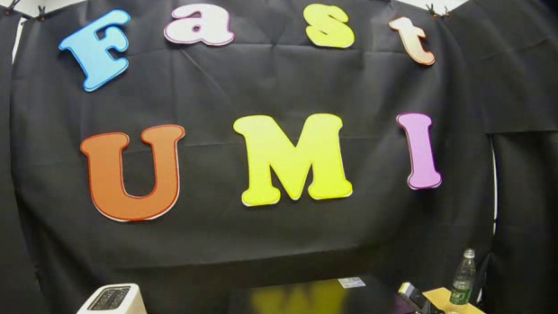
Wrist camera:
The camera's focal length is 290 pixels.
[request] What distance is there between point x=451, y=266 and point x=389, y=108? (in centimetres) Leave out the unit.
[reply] 69.4
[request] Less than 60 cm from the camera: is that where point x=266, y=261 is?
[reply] no
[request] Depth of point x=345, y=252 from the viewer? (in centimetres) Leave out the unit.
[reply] 80.1
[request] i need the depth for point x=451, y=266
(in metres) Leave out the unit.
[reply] 0.897
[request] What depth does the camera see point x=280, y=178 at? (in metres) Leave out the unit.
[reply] 0.811
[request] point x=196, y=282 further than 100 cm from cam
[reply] no
